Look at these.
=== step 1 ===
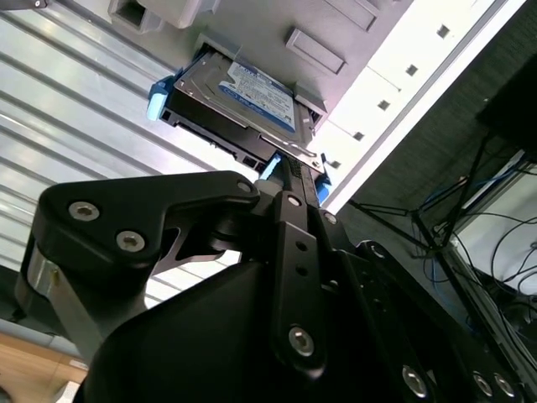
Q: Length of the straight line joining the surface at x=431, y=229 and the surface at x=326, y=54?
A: 1.269 metres
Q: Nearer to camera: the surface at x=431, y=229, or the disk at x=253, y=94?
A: the disk at x=253, y=94
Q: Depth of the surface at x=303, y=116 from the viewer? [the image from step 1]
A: 0.268 metres
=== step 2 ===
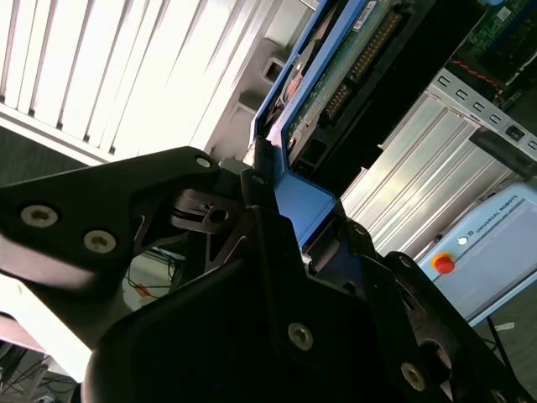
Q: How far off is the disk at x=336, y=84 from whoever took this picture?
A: 0.125 metres
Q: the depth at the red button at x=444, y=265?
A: 0.548 metres
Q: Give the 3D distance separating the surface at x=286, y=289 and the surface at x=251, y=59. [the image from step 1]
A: 0.275 metres
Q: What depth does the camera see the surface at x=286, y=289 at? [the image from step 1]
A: 0.076 metres
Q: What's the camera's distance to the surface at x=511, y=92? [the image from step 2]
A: 0.441 metres
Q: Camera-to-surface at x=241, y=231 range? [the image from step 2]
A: 0.097 metres
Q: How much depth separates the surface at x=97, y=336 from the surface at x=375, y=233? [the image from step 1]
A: 1.377 metres
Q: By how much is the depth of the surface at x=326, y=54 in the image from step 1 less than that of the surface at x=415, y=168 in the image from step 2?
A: 0.225 metres
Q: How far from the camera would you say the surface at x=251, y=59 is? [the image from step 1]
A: 0.306 metres
